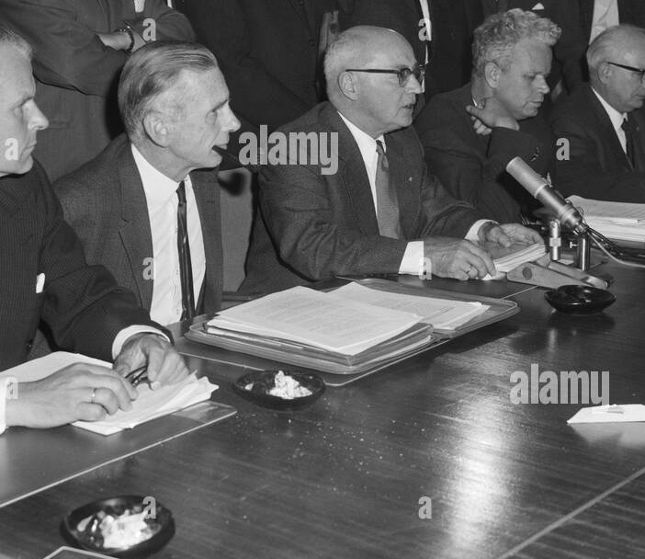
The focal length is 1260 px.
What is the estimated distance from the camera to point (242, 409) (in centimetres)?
205

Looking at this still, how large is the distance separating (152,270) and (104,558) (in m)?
1.51

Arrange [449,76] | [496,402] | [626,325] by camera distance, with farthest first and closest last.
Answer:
[449,76], [626,325], [496,402]

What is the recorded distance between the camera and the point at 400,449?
1.89 metres

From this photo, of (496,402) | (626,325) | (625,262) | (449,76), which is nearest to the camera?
(496,402)

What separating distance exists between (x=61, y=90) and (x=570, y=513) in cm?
231

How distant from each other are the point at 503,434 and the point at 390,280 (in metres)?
1.05

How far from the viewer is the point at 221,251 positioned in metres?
3.16

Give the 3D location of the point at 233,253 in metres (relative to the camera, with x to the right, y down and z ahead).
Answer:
(-0.25, -0.07, 3.48)

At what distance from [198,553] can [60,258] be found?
1.17 m

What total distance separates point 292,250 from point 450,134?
1101 mm

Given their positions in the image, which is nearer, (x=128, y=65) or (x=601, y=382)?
(x=601, y=382)

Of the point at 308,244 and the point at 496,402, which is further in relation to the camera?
the point at 308,244

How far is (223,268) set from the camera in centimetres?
339

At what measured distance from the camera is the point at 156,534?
1.52 metres

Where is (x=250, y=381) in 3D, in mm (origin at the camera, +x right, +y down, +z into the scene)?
(-122, 171, 2137)

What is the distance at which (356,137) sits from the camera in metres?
3.49

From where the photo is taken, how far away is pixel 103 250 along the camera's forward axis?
2.89 meters

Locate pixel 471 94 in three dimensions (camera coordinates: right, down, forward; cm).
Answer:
(50, -63, 422)

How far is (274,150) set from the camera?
344cm

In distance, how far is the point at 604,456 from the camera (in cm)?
189

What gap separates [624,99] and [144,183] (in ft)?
7.45

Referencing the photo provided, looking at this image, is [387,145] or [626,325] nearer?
[626,325]
